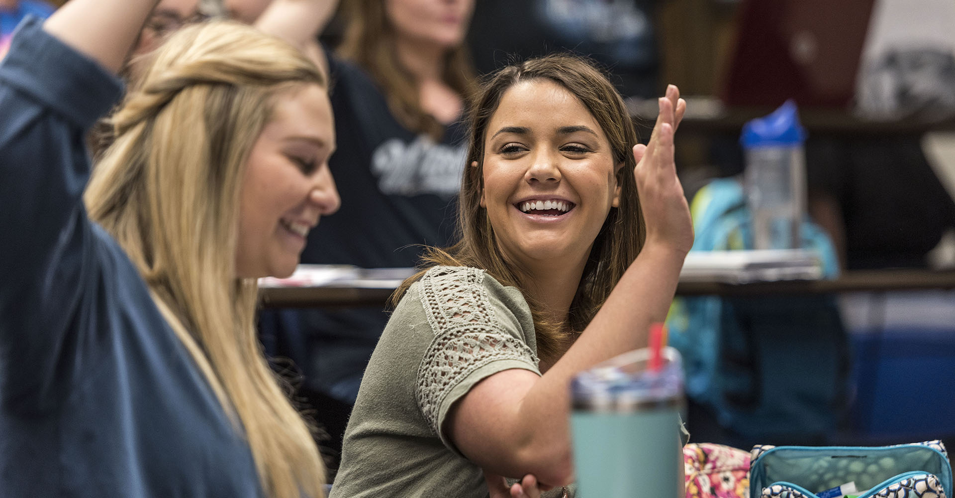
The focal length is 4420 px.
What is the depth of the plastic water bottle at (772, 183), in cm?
629.4
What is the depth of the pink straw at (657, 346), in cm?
408.6
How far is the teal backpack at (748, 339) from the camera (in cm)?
577.1
